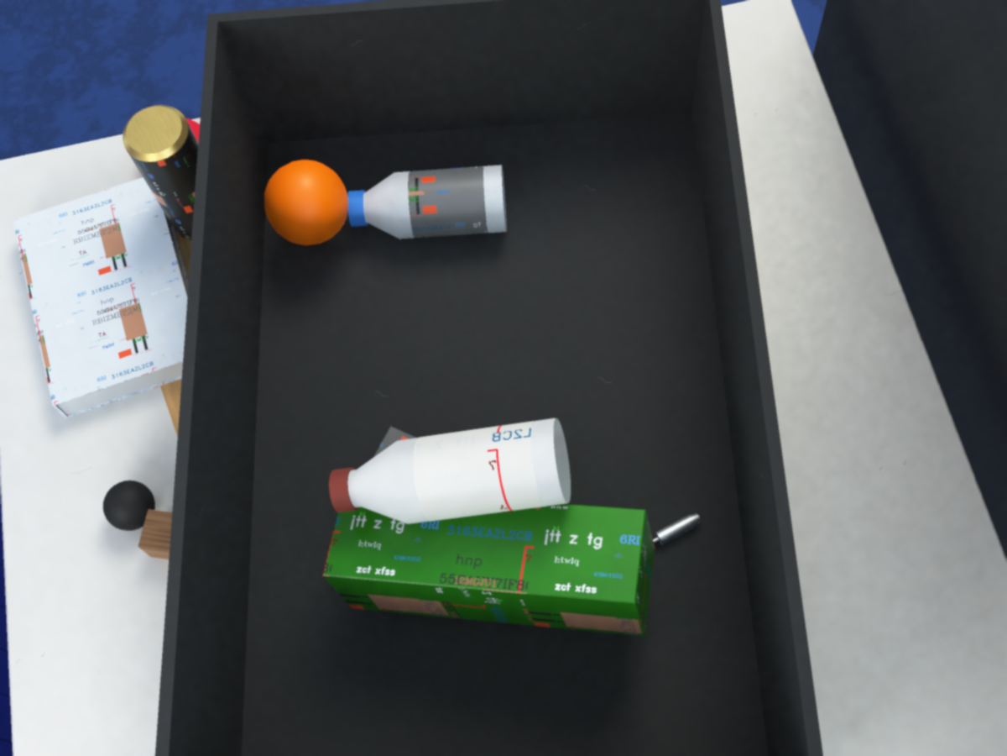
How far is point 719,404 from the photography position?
0.999 meters

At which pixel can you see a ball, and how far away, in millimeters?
[127,505], 961 millimeters

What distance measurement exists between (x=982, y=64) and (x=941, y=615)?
406 millimetres

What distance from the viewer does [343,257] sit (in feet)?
3.530

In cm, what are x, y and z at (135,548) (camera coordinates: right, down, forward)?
(-29.2, 13.5, 98.7)

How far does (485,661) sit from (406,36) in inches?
19.53

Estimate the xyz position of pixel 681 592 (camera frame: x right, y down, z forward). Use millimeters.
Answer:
(135, 162, 941)

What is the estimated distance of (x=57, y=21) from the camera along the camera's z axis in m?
2.380

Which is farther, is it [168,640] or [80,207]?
[80,207]

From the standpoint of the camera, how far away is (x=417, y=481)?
2.720ft

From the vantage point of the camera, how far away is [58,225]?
1078mm

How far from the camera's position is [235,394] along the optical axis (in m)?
0.960

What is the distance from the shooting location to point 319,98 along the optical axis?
3.515 feet

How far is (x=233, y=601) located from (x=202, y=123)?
35.9 centimetres

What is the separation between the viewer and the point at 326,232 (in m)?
1.021

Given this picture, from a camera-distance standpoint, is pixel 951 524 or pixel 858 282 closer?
pixel 951 524

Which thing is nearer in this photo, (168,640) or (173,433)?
(168,640)

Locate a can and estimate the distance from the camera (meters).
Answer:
[165, 160], 0.978 meters

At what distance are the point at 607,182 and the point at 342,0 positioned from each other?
143.4cm
